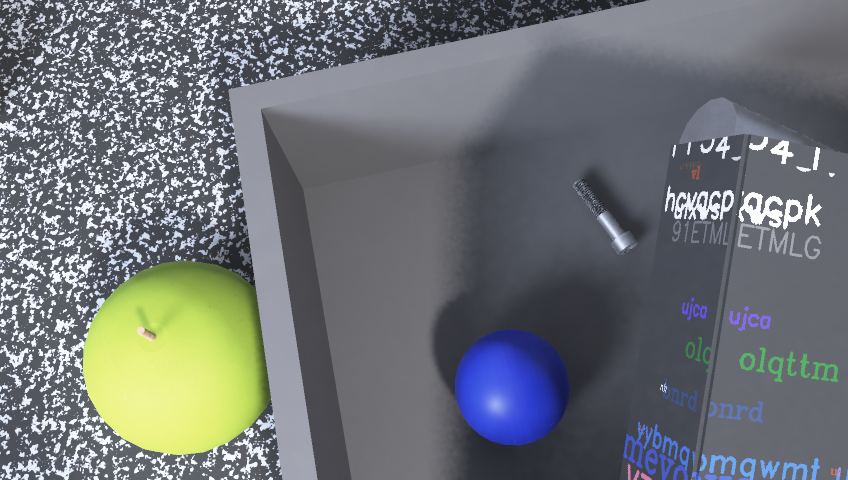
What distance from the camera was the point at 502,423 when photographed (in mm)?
273

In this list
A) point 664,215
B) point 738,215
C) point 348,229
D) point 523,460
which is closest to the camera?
point 738,215

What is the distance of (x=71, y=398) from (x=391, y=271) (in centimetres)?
13.9

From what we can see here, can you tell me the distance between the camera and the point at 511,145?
345mm

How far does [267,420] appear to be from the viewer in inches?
12.42

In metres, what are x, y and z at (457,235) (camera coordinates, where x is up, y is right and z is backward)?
(0.002, 0.014, -0.333)

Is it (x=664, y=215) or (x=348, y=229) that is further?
(x=348, y=229)

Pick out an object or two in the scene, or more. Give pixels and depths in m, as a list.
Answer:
- ball (512, 387): 0.270 m

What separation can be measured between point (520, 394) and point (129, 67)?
0.238 m

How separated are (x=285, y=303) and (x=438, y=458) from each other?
0.095 m

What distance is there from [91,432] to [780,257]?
26.5cm

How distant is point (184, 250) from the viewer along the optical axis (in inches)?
13.43

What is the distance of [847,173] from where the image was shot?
0.174m

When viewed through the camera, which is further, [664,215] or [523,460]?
[523,460]

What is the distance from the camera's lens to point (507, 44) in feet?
0.913

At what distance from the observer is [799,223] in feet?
0.564

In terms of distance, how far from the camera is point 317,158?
1.048 feet

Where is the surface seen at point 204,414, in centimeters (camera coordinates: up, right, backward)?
(-5.8, -7.3, -26.5)
